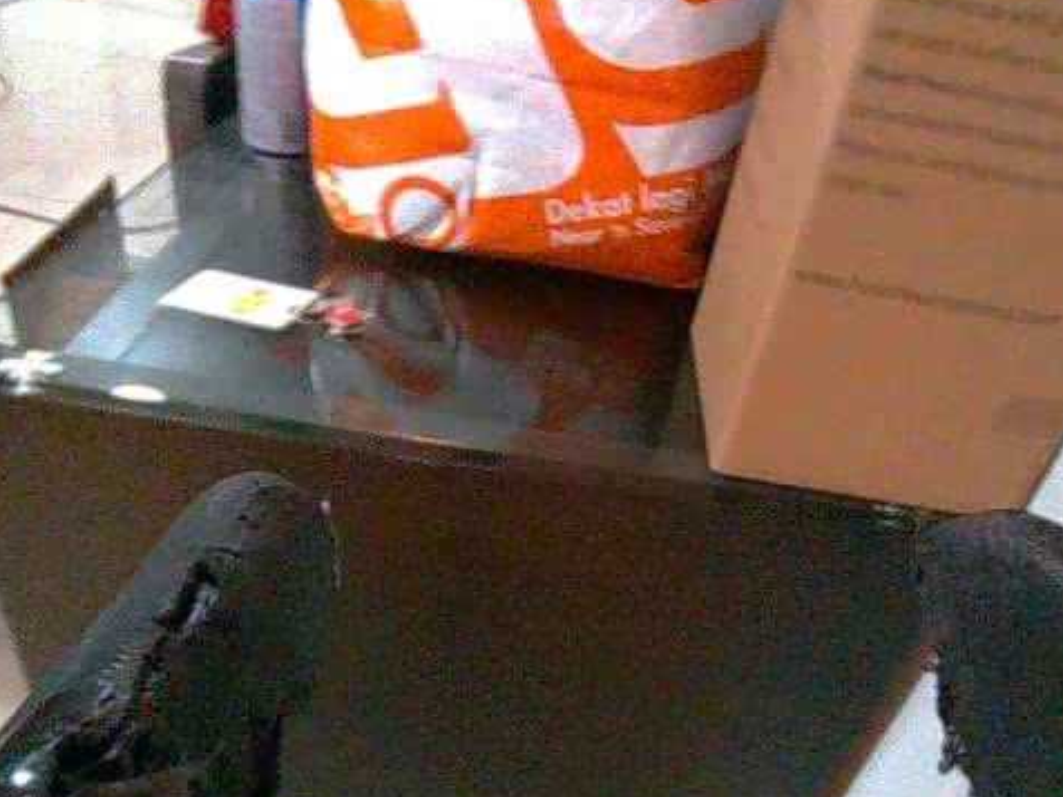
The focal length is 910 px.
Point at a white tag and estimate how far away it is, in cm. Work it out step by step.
Location: (217, 293)
Endpoints: (178, 286), (300, 312)
Size in pixels = √((300 - 178)² + (312 - 286)²) = 125 px
Actual size ≈ 7.9 cm
Depth = focal length × actual size / size in pixels = 910 × 7.9 / 125 = 57.5 cm
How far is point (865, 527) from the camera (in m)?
0.468
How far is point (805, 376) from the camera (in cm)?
41.8
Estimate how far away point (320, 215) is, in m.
0.655
